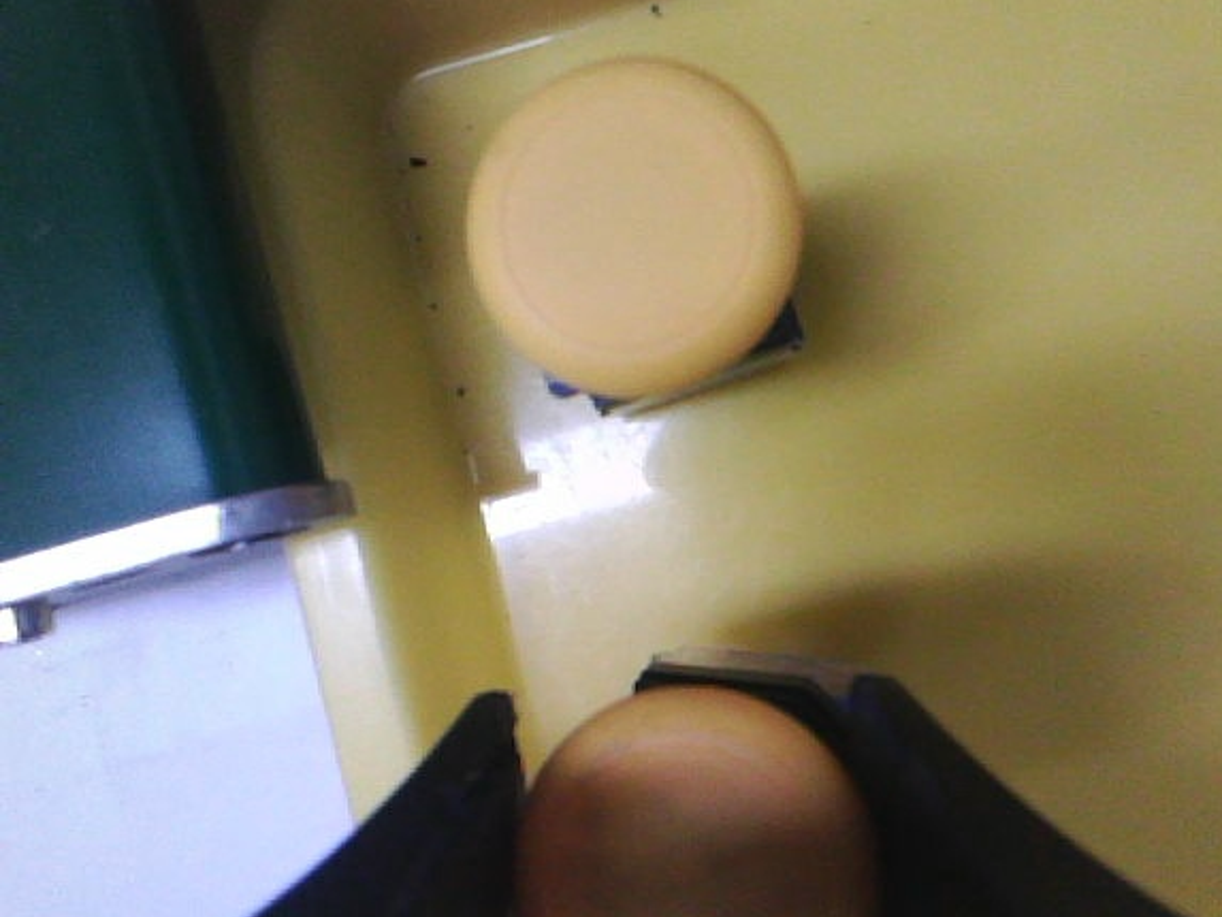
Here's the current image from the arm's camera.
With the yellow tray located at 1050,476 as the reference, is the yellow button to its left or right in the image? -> left
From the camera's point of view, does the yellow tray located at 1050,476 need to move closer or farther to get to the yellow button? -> closer
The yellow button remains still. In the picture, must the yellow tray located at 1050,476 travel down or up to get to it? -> up
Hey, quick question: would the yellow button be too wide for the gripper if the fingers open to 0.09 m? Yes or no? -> no
